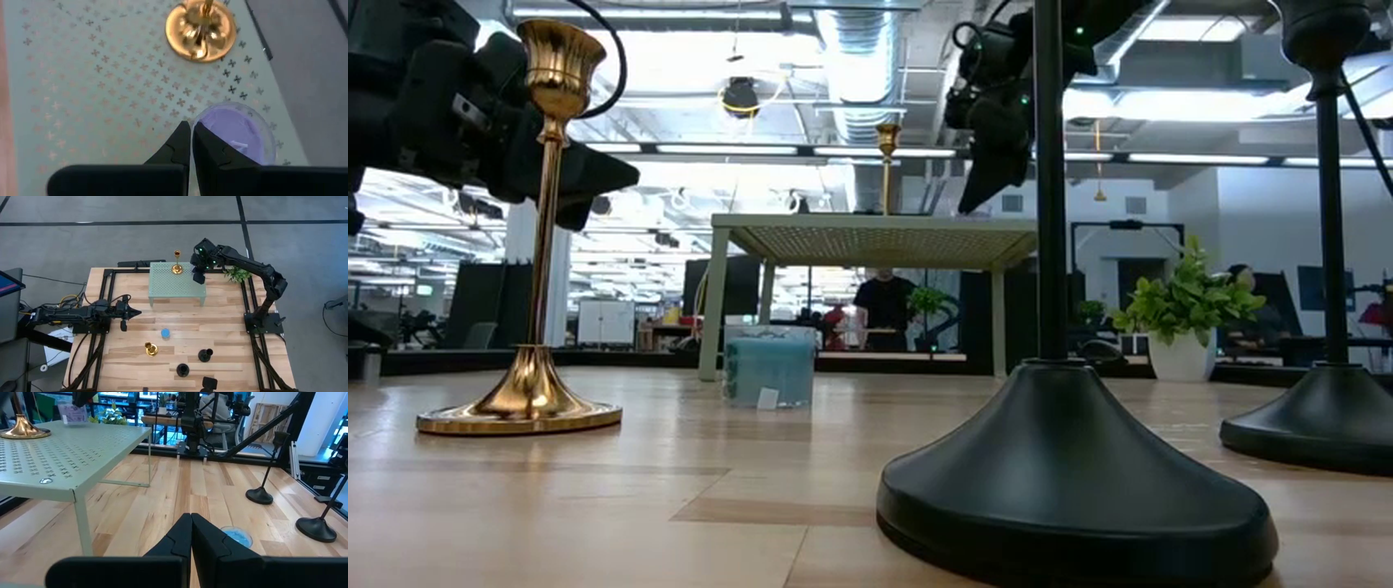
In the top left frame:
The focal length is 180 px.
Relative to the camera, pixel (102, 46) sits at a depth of 6 inches.
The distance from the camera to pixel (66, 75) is 6 inches.
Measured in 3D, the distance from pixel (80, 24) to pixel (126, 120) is 4 inches.
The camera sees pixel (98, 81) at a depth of 6 inches.
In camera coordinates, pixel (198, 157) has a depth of 3 inches.
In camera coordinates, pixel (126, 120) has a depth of 5 inches.
